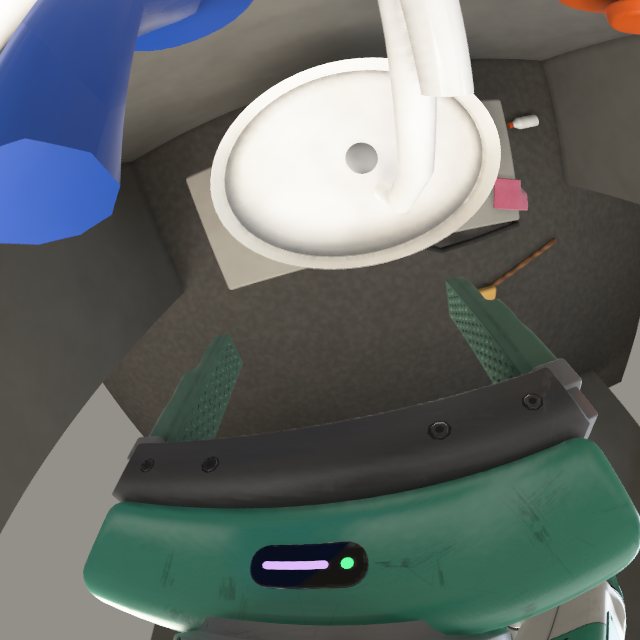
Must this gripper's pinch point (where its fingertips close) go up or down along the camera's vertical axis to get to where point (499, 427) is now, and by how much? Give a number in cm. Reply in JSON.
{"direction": "down", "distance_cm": 1.8}

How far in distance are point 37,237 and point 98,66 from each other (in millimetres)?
41

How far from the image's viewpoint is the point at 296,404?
7.528 feet

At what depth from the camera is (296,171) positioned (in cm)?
88.1

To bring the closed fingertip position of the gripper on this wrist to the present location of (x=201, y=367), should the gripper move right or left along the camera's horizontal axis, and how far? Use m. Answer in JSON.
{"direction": "left", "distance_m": 0.062}

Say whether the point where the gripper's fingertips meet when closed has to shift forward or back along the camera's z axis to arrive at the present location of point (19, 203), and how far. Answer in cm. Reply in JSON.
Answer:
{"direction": "back", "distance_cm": 11.6}

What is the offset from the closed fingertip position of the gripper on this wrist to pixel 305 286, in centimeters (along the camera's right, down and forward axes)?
(-9.5, -20.1, 168.3)

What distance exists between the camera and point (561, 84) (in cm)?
101.4

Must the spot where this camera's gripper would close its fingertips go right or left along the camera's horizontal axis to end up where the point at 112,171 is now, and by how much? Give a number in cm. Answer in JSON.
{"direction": "left", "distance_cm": 4.7}

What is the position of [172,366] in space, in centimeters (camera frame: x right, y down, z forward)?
(-112.6, 35.5, 217.8)

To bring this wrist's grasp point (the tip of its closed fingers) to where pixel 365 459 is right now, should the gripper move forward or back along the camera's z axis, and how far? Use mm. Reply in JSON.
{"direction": "back", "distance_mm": 98}

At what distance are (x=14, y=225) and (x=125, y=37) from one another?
52 millimetres

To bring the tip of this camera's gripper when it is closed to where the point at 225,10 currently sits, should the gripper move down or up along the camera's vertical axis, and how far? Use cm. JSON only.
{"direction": "up", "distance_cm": 20.5}

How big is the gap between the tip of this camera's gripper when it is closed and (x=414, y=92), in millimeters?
300

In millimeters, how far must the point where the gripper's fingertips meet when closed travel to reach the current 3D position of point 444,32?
247

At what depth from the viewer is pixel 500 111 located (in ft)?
2.441

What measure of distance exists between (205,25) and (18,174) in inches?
8.23

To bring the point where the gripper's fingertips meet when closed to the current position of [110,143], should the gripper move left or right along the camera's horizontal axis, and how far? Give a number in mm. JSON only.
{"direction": "left", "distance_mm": 49}

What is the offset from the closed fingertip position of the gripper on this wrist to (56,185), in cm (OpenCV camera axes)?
(-5.7, -2.7, -11.4)

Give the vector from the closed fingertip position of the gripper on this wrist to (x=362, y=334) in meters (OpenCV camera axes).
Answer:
(0.263, 0.091, 1.827)
